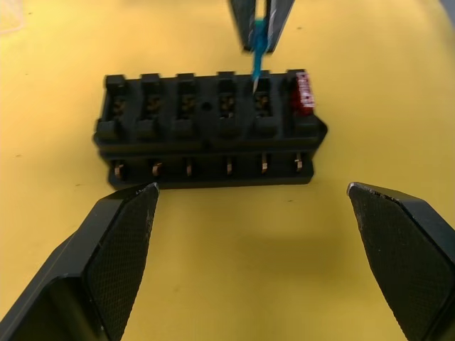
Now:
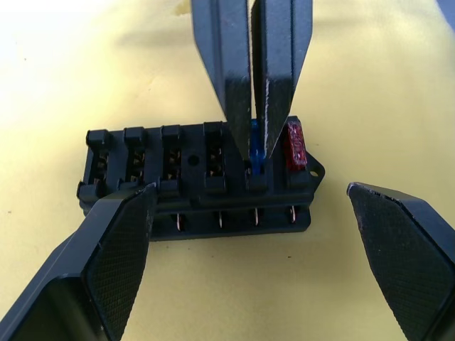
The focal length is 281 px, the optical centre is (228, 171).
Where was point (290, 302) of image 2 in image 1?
[291, 246]
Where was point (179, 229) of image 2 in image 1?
[189, 175]
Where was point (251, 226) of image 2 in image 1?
[258, 175]
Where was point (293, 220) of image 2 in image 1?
[299, 168]
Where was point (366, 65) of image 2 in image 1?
[367, 37]
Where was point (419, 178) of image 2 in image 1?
[413, 140]
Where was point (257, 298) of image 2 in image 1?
[261, 241]
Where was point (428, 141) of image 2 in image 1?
[423, 107]
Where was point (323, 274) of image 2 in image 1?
[322, 221]
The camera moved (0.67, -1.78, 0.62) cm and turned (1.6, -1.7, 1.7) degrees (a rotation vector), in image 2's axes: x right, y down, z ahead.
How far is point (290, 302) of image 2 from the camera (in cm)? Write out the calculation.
In image 1: (291, 246)
Lens distortion: small
Corrected for the turn = (291, 246) rotated by (-1.6, 1.7, -1.7) degrees = (303, 253)
Shift in y = 253 − 302 = -49 px
Pixels from centre = 253 − 171 = 82 px
Depth = (focal length × move down − pixels from centre × move ahead) / shift = (281 × (-1.78) − 82 × 0.62) / (-49) = (-500.18 − 50.84) / (-49) = -551.02 / (-49) = 11.2 cm
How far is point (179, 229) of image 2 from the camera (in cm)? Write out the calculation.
In image 1: (189, 175)
Lens distortion: small
Corrected for the turn = (189, 175) rotated by (-1.6, 1.7, -1.7) degrees = (198, 184)
Shift in y = 184 − 229 = -45 px
Pixels from centre = 184 − 171 = 13 px
Depth = (focal length × move down − pixels from centre × move ahead) / shift = (281 × (-1.78) − 13 × 0.62) / (-45) = (-500.18 − 8.06) / (-45) = -508.24 / (-45) = 11.3 cm
